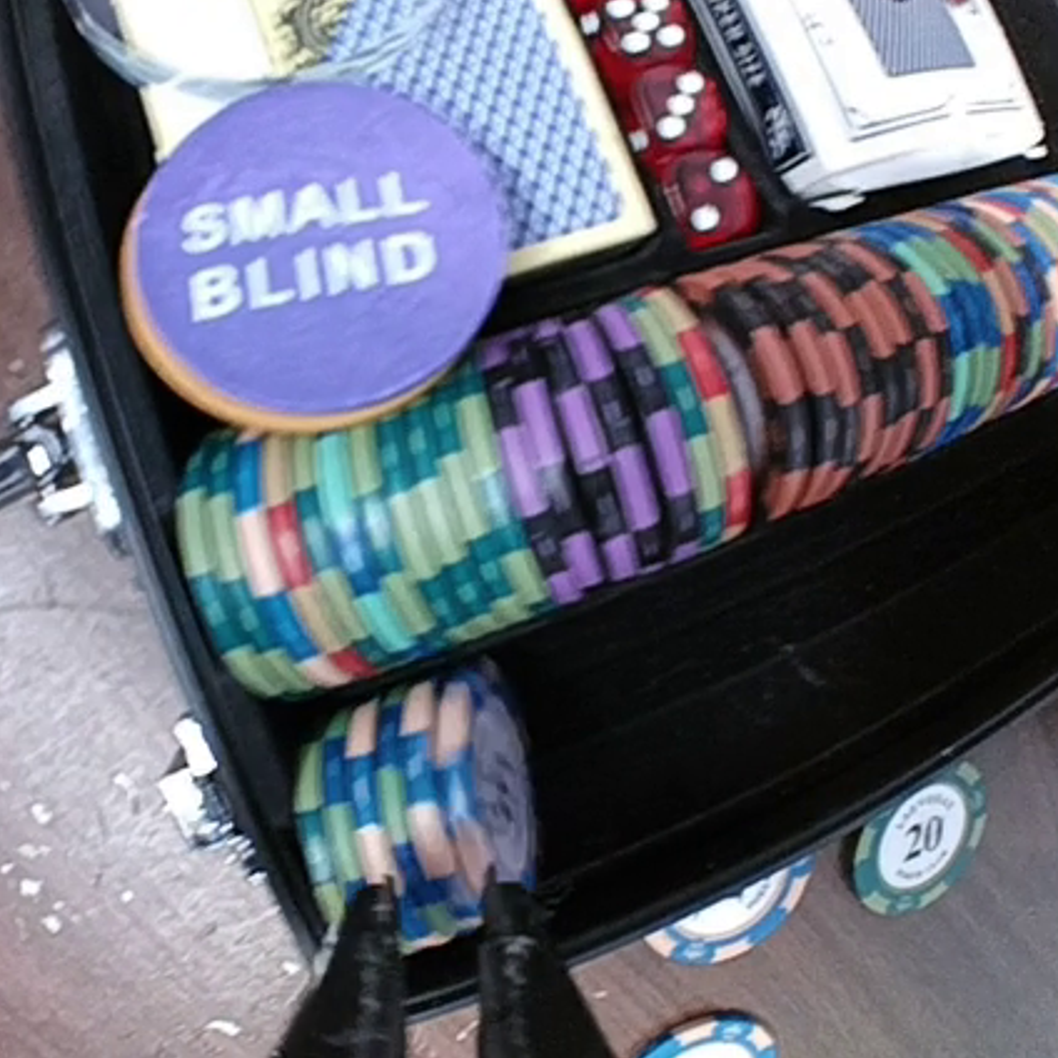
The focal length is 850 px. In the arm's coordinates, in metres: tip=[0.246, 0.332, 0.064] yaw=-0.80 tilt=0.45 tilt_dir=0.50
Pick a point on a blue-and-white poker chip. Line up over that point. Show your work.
Blue-and-white poker chip: pixel (729, 926)
Going straight down, the gripper lands at: (433, 886)
Gap right in the image ≈ 0.067 m
Gap up in the image ≈ -0.041 m
Image right, in the arm's axes = (cos(yaw), sin(yaw)) = (cos(-0.80), sin(-0.80)) = (0.697, -0.717)
Image up, in the arm's axes = (-sin(yaw), cos(yaw)) = (0.717, 0.697)
Move = gap right · image right + gap up · image up = 0.067 · (0.697, -0.717) + (-0.041) · (0.717, 0.697) = (0.017, -0.077) m
Target = tip + move = (0.246, 0.332) + (0.017, -0.077) = (0.263, 0.255) m
Distance to move = √(0.017² + (-0.077)²) = 0.079 m
Lined up before moving (within 0.02 m)? 0.079 ≥ 0.02, so no
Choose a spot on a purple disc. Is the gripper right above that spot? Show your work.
Purple disc: pixel (313, 248)
Going straight down, the gripper lands at: (433, 886)
Gap right in the image ≈ -0.013 m
Gap up in the image ≈ 0.081 m
Image right, in the arm's axes = (cos(yaw), sin(yaw)) = (cos(-0.80), sin(-0.80)) = (0.697, -0.717)
Image up, in the arm's axes = (-sin(yaw), cos(yaw)) = (0.717, 0.697)
Move = gap right · image right + gap up · image up = -0.013 · (0.697, -0.717) + 0.081 · (0.717, 0.697) = (0.049, 0.066) m
Target = tip + move = (0.246, 0.332) + (0.049, 0.066) = (0.295, 0.398) m
Distance to move = √(0.049² + 0.066²) = 0.082 m
Lined up (within 0.02 m)? 0.082 ≥ 0.02, so no
